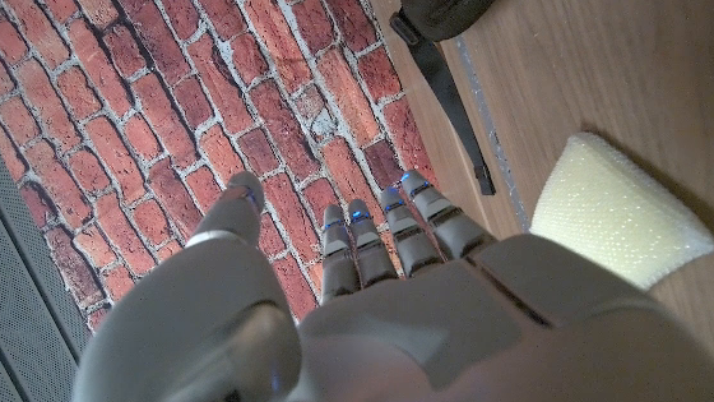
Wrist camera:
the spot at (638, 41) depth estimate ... 13.7 cm
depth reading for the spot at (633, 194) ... 15.2 cm
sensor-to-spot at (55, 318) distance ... 111.6 cm
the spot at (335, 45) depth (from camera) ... 54.3 cm
